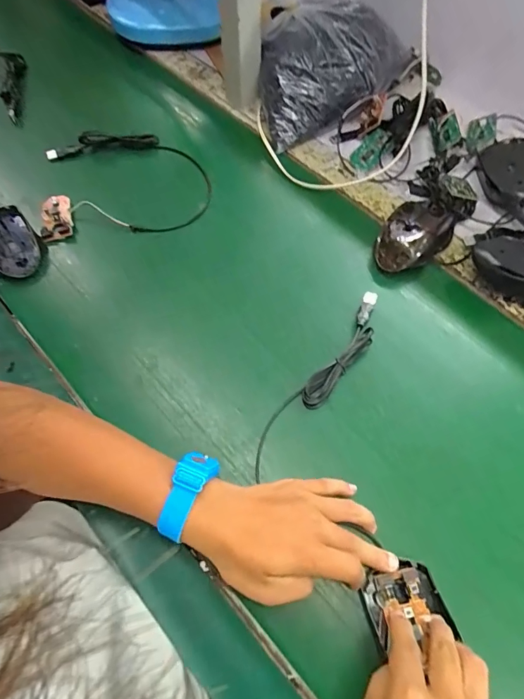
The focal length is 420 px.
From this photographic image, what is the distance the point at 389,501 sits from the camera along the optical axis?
1.275 feet

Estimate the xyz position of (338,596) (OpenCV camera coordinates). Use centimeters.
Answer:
(6.4, 20.7, 35.1)

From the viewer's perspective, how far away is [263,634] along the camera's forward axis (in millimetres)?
340

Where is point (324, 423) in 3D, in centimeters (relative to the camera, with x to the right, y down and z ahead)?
(6.2, 7.3, 41.3)

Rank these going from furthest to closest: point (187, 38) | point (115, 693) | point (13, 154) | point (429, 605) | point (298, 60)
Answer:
point (187, 38) → point (13, 154) → point (298, 60) → point (115, 693) → point (429, 605)

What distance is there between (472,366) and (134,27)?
0.684 m

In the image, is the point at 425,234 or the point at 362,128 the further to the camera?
the point at 362,128

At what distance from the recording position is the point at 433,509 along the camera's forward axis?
38.8 centimetres

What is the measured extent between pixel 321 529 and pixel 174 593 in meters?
0.139

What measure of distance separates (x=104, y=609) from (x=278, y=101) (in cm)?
64.0

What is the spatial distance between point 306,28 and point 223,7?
0.137 m

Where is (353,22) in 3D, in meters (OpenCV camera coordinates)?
(0.127, -0.453, 0.581)

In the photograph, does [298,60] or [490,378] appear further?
[298,60]

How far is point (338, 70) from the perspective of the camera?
56.2 centimetres

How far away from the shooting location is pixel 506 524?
38.3cm

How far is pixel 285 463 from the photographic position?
15.62 inches

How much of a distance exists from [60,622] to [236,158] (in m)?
0.590

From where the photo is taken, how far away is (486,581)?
0.365 m

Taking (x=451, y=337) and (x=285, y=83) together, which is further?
(x=285, y=83)

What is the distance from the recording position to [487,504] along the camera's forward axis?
1.280 feet

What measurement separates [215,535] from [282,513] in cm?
5.3

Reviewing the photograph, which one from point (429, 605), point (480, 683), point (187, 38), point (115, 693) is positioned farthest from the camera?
point (187, 38)

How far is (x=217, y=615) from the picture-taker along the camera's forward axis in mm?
347
